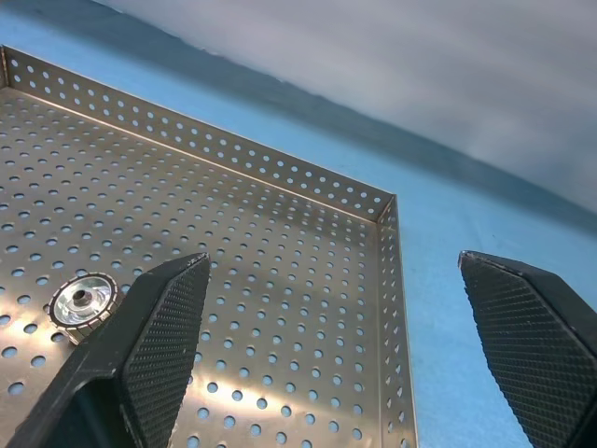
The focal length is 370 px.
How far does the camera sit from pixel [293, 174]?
15.0 inches

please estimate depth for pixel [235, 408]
8.4 inches

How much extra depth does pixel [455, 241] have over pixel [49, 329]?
9.7 inches

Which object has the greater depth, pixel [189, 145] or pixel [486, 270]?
pixel [189, 145]

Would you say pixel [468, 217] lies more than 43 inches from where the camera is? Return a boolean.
false

